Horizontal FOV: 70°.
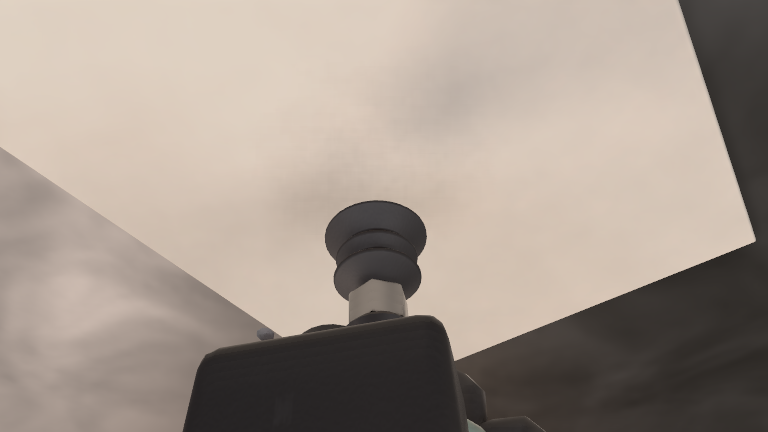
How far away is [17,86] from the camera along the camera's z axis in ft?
0.440

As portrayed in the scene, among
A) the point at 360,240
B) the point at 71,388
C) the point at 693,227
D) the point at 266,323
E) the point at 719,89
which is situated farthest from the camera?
the point at 71,388

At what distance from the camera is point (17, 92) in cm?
13.5

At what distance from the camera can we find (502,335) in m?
0.215

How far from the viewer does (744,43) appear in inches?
5.41

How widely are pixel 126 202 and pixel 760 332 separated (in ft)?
0.798

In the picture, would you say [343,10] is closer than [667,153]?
Yes

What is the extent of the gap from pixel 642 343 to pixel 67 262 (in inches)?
8.60

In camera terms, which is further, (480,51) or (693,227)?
(693,227)

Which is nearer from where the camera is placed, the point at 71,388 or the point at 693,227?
the point at 693,227

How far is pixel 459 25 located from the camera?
128 mm

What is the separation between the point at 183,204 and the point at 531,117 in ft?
0.334

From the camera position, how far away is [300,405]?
2.38 inches

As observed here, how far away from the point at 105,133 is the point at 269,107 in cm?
4.4

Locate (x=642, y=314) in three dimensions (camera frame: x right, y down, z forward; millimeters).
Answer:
(100, 38, 214)

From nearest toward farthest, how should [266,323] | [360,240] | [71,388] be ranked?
[360,240]
[266,323]
[71,388]

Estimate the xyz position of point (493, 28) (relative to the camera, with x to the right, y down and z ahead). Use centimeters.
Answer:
(2.6, -4.4, 12.9)

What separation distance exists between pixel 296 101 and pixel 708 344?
19.9 cm

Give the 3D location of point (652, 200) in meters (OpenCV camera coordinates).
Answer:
(0.082, -0.005, 0.169)

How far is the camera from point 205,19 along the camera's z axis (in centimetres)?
12.5

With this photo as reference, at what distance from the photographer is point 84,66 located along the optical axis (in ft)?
0.431

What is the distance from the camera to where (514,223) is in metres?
0.173

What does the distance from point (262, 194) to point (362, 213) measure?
4.6cm
